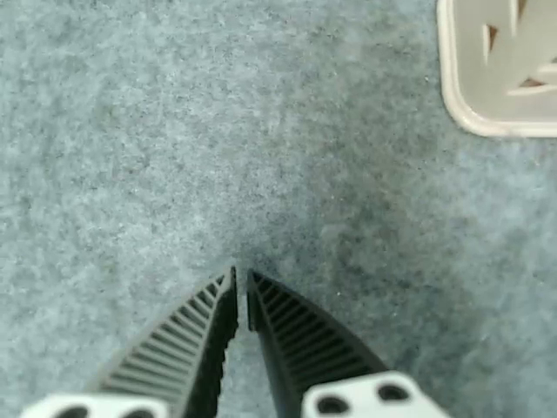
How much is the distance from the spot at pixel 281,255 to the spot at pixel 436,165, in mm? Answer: 60 mm
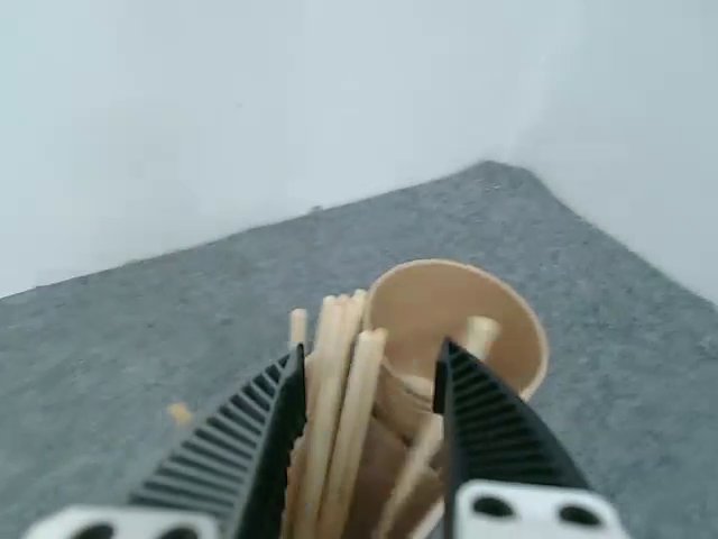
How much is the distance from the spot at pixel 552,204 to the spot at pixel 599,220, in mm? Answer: 58 mm
